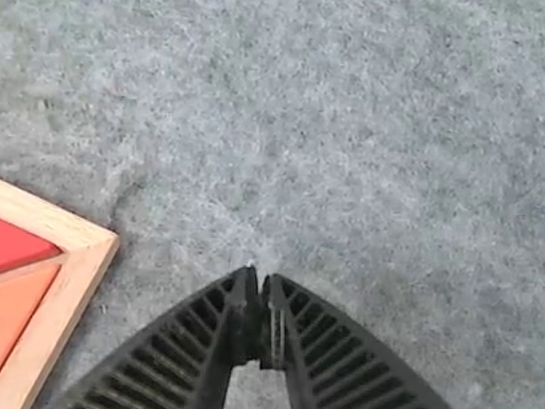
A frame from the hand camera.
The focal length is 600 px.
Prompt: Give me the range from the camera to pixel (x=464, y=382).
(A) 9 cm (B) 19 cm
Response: B

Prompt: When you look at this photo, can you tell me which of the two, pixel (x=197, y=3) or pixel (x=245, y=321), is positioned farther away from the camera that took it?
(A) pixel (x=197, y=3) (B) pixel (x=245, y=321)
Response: A

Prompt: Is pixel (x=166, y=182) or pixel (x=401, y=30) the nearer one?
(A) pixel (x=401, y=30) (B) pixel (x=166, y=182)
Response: B

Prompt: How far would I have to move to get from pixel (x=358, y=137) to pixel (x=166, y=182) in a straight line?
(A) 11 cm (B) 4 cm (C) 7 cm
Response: C

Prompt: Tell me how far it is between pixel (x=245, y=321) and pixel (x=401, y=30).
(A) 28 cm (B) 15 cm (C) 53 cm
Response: B

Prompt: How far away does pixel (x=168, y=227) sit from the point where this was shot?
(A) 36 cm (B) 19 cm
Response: B

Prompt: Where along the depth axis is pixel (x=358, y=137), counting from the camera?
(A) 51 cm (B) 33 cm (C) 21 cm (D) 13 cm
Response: C

